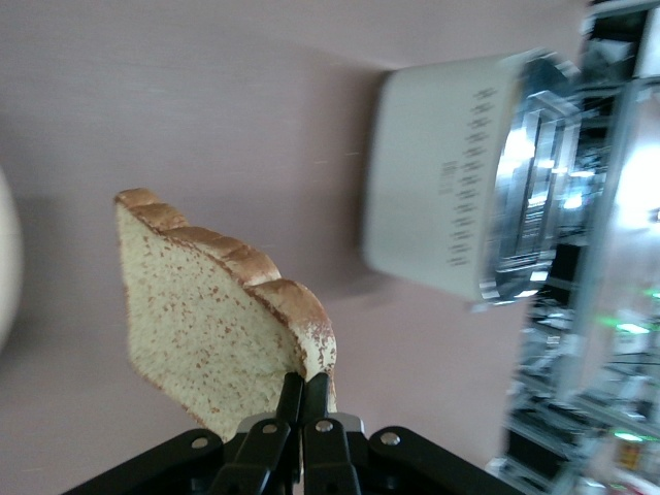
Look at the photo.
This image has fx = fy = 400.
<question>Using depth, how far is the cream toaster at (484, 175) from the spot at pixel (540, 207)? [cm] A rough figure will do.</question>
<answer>About 9 cm.</answer>
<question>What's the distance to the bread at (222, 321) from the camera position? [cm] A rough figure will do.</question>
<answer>Depth: 17 cm.</answer>
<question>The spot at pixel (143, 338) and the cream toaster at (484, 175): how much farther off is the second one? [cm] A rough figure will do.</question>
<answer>The cream toaster at (484, 175) is farther by 15 cm.</answer>
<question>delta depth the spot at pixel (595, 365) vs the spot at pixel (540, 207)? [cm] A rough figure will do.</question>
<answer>by 128 cm</answer>
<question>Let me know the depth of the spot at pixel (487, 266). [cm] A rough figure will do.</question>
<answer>Maybe 37 cm.</answer>
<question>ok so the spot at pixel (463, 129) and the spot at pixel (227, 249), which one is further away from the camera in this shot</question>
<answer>The more distant is the spot at pixel (463, 129).</answer>
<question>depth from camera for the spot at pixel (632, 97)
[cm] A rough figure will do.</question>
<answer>The spot at pixel (632, 97) sits about 125 cm away.</answer>
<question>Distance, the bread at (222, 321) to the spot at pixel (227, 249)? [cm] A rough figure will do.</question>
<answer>About 3 cm, straight-line.</answer>
